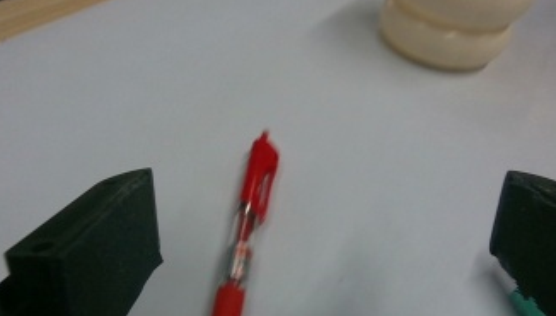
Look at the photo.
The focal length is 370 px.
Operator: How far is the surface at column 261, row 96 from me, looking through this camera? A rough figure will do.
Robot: about 24 cm
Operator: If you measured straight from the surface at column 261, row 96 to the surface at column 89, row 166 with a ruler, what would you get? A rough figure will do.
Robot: about 11 cm
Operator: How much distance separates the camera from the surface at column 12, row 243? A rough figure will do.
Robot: about 16 cm
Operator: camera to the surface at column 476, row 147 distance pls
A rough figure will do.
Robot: about 23 cm
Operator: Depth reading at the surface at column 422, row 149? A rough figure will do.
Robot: about 22 cm
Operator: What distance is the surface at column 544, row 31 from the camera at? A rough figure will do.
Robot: about 34 cm
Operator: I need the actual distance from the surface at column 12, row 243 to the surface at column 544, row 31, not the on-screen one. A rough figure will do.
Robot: about 44 cm
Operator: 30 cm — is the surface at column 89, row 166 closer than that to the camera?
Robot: yes
